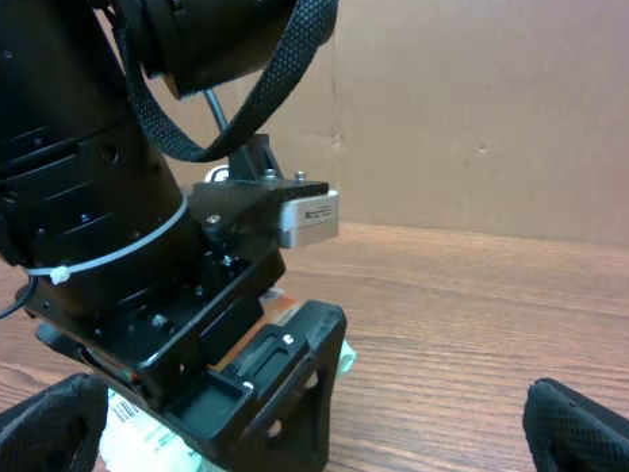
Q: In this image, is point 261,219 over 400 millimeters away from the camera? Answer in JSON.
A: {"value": false}
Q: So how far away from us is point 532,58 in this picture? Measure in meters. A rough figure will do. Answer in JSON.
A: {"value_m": 0.51}
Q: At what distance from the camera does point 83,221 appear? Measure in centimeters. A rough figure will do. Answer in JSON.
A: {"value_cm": 13}
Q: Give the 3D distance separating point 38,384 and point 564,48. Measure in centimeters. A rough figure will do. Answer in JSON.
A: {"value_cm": 63}
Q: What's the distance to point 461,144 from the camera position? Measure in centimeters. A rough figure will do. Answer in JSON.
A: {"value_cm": 57}
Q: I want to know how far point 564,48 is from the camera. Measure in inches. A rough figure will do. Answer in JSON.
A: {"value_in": 19}
